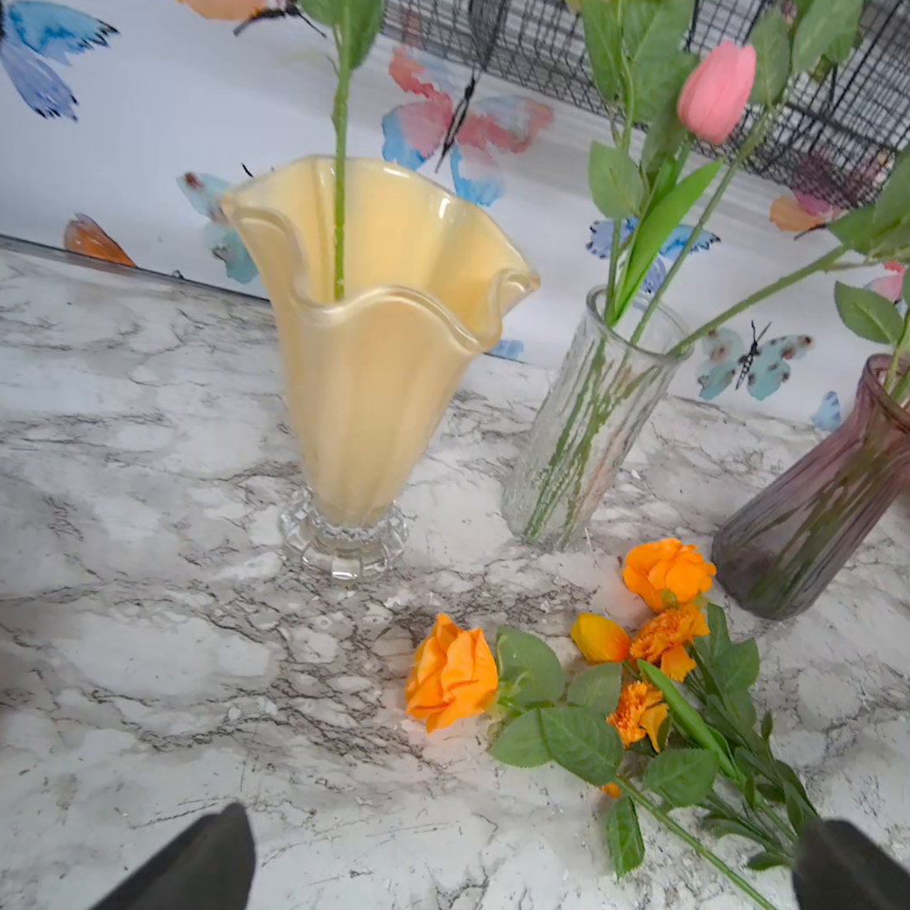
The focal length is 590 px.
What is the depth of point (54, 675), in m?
0.323
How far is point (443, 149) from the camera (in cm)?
52.5
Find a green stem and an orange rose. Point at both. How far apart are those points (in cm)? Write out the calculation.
Green stem: pixel (645, 801), depth ≈ 37.3 cm
Orange rose: pixel (452, 678), depth ≈ 35.3 cm
Difference across the image ≈ 14.3 cm
Depth difference = 37.3 - 35.3 = 2.0 cm
Distance = √(difference across the image² + depth difference²) = √(14.3² + 2.0²) = 14.4 cm
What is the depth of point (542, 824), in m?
0.364
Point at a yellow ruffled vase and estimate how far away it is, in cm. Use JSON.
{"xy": [376, 353], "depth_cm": 27.0}
